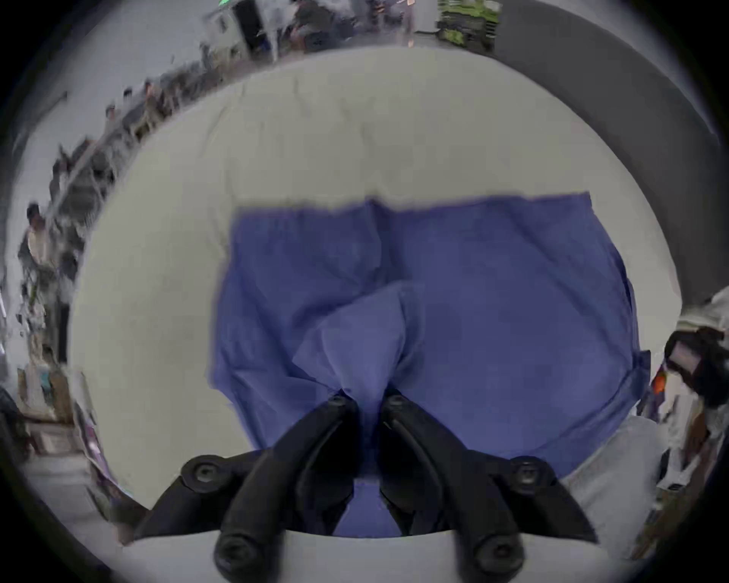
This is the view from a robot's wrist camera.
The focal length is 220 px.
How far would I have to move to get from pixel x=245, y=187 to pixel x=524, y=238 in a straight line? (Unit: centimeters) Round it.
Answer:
38 centimeters or so.
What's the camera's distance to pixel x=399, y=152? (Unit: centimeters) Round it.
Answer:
Around 27 centimeters.
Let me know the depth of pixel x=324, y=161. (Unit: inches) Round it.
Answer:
Depth: 11 inches.
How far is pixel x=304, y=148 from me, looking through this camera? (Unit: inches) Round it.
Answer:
11 inches.
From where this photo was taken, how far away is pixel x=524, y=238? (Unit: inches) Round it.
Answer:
Pixel x=524, y=238 sits about 8 inches away.
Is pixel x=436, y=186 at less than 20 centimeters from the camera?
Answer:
nope
